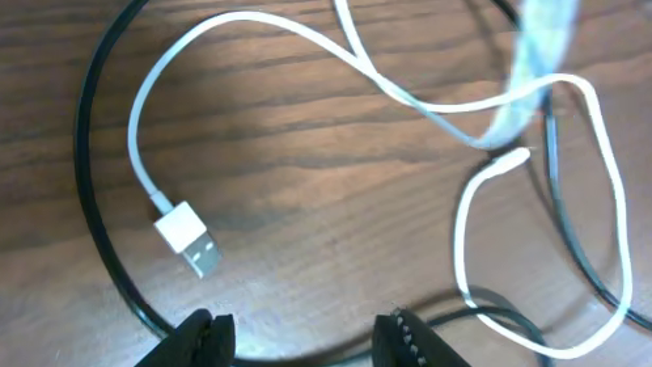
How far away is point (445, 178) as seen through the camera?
0.207m

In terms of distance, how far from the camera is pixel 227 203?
16.2 centimetres

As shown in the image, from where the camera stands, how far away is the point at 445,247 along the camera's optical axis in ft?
0.671

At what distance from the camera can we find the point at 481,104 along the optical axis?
0.220 meters

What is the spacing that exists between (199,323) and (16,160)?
9.9 cm

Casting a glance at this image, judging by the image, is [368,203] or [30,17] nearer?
[30,17]

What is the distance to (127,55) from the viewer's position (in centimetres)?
15.1

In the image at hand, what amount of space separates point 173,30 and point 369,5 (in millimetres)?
90

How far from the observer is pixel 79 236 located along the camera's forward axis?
0.140 meters

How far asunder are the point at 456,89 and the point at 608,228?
12.9 centimetres

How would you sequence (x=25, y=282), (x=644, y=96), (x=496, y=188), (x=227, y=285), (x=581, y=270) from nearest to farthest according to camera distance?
(x=25, y=282)
(x=227, y=285)
(x=496, y=188)
(x=581, y=270)
(x=644, y=96)

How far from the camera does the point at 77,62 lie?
0.144 meters

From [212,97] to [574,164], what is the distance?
20.3cm

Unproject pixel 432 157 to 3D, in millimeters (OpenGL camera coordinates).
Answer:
(50, 12, -205)

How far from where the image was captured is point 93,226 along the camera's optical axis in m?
0.141

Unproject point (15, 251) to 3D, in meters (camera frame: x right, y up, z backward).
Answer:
(-0.101, -0.022, -0.132)

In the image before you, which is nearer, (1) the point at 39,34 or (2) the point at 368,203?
(1) the point at 39,34

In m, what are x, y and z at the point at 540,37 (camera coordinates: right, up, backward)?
(0.119, 0.082, -0.243)

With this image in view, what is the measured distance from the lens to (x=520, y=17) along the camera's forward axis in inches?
9.34

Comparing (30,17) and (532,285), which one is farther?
(532,285)

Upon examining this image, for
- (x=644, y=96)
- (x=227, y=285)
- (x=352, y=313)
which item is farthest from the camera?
(x=644, y=96)

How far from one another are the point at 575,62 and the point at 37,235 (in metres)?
0.282

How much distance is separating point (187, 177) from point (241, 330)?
6.2 cm
